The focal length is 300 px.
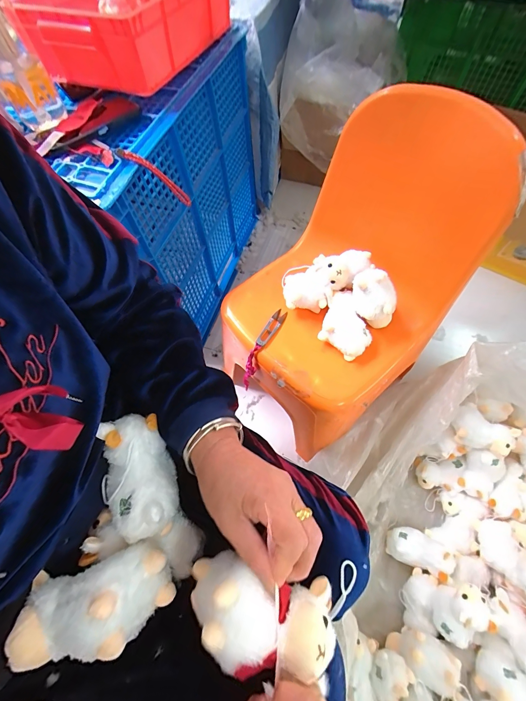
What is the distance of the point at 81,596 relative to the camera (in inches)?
9.64

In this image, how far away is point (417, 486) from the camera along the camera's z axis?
28.02 inches

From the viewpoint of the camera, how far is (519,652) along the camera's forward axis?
489 millimetres

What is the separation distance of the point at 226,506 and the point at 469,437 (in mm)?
581

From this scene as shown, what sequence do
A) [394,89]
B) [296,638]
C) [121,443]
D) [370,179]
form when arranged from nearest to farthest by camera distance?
1. [296,638]
2. [121,443]
3. [394,89]
4. [370,179]

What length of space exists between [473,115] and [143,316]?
0.48m

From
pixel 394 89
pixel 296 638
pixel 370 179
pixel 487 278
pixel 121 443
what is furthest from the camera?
pixel 487 278

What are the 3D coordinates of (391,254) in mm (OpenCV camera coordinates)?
(325, -243, 763)

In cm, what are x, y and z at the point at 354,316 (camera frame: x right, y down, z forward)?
(16.0, -6.0, 53.1)

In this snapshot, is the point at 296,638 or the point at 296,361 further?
the point at 296,361

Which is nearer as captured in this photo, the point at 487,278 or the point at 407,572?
the point at 407,572

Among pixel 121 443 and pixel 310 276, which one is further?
pixel 310 276

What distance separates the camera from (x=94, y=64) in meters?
0.49

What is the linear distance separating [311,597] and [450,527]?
22.38 inches

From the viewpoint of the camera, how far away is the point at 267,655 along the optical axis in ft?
0.72

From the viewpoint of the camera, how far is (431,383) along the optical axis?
68.0 cm

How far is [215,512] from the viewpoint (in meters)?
0.27

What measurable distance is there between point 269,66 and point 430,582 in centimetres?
129.5

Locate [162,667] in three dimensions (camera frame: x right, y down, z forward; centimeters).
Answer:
(-8.3, 26.3, 25.0)

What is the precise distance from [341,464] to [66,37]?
856 millimetres

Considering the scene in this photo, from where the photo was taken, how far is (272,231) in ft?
3.57

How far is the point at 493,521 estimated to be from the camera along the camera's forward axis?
0.61 meters

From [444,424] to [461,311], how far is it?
2.033 ft
